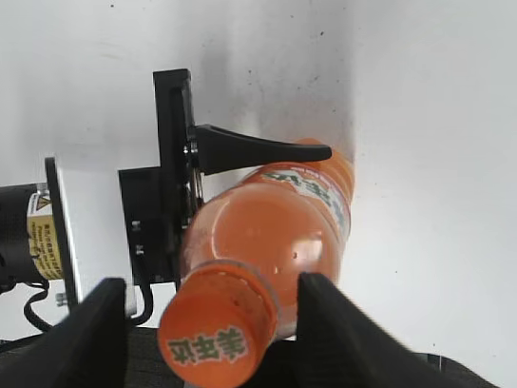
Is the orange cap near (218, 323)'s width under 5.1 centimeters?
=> yes
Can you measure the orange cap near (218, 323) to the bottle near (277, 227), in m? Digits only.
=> 0.046
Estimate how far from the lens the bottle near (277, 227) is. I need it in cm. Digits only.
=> 15.9
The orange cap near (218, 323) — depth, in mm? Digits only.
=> 126
